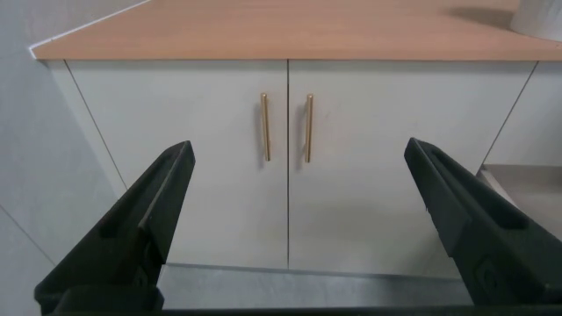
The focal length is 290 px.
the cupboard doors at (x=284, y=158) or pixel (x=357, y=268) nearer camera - the cupboard doors at (x=284, y=158)
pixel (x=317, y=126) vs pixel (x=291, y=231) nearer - pixel (x=317, y=126)
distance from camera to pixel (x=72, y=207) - 589 millimeters
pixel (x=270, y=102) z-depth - 522 millimeters
